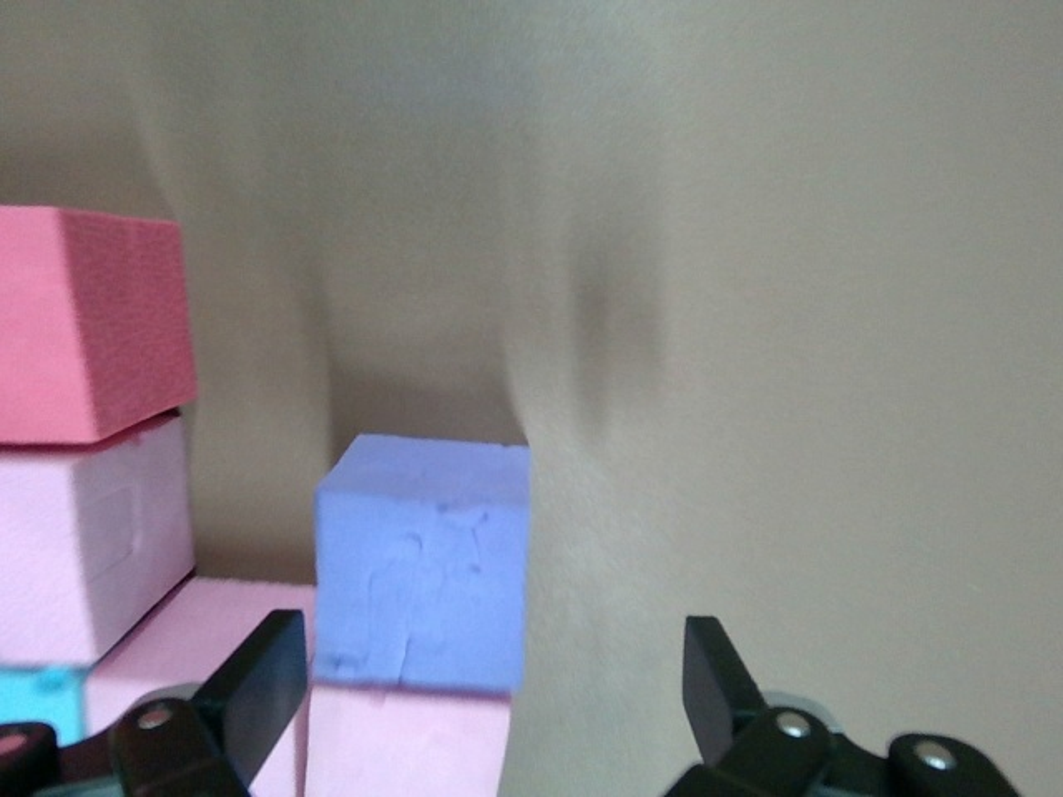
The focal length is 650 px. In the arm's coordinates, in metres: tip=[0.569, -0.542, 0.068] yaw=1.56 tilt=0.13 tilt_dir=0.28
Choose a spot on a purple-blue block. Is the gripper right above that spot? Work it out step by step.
Purple-blue block: at (424, 562)
Where the gripper would land: (497, 617)
Error right in the image: about -0.019 m
Error up in the image: about 0.018 m
Image right, in the arm's axes = (cos(yaw), sin(yaw)) = (cos(1.56), sin(1.56)) = (0.011, 1.000)
Image up, in the arm's axes = (-sin(yaw), cos(yaw)) = (-1.000, 0.011)
Move = error right * image right + error up * image up = -0.019 * (0.011, 1.000) + 0.018 * (-1.000, 0.011) = (-0.018, -0.019) m
Goal = tip + move = (0.569, -0.542) + (-0.018, -0.019) = (0.551, -0.561) m
Length of the move = sqrt((-0.018)^2 + (-0.019)^2) = 0.026 m
Lined up (within 0.02 m)? 0.026 >= 0.02, so no
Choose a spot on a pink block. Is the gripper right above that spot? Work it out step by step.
Pink block: at (407, 743)
Where the gripper would land: (497, 617)
Error right in the image: about -0.028 m
Error up in the image: about -0.039 m
Image right, in the arm's axes = (cos(yaw), sin(yaw)) = (cos(1.56), sin(1.56)) = (0.011, 1.000)
Image up, in the arm's axes = (-sin(yaw), cos(yaw)) = (-1.000, 0.011)
Move = error right * image right + error up * image up = -0.028 * (0.011, 1.000) + (-0.039) * (-1.000, 0.011) = (0.039, -0.028) m
Goal = tip + move = (0.569, -0.542) + (0.039, -0.028) = (0.608, -0.570) m
Length of the move = sqrt(0.039^2 + (-0.028)^2) = 0.048 m
Lined up (within 0.02 m)? 0.048 >= 0.02, so no
